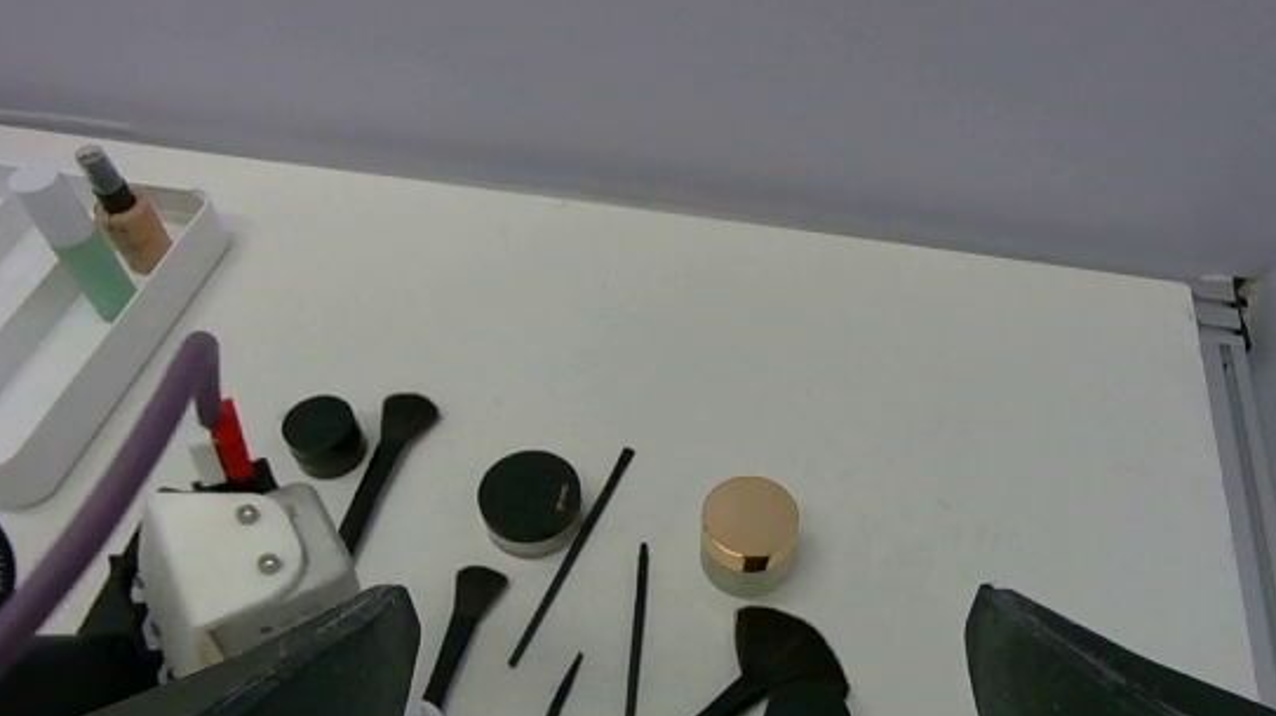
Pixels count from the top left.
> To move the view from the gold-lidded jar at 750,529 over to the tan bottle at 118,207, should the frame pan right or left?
Left.
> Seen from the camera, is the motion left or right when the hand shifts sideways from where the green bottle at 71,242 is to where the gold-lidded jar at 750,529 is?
Right.
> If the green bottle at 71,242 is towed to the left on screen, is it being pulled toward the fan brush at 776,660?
No.
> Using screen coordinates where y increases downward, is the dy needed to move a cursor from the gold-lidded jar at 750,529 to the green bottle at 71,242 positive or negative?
Negative.
